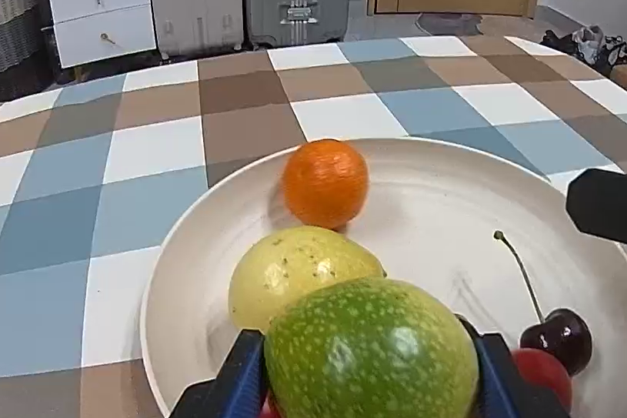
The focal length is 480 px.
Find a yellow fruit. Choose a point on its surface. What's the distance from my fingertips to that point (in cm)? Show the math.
Where the fingertips would meet: at (369, 342), depth ≈ 13.1 cm
Yellow fruit: at (298, 272), depth ≈ 14.1 cm
Ahead = object depth - fingertip depth = 14.1 - 13.1 = 1.0 cm
Right of the fingertips ≈ -2.1 cm
Down from the fingertips ≈ -1.8 cm
Straight-line distance = √(ahead² + right² + down²) = √(1.0² + (-2.1)² + (-1.8)²) = 2.9 cm
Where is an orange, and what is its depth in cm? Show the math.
Pixel: (326, 183)
Edge pixels: (282, 174), (368, 192)
Apparent size = √((368 - 282)² + (192 - 174)²) = 88 px
True size ≈ 4.0 cm
Distance from the camera = focal length · true size / apparent size = 480 · 4.0 / 88 = 21.8 cm
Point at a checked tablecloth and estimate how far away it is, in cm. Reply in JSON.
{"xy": [75, 198], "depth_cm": 23.9}
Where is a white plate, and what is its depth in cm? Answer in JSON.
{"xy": [459, 198], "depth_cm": 24.5}
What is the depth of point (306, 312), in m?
0.108
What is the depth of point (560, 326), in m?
0.159
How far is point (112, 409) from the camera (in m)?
0.148
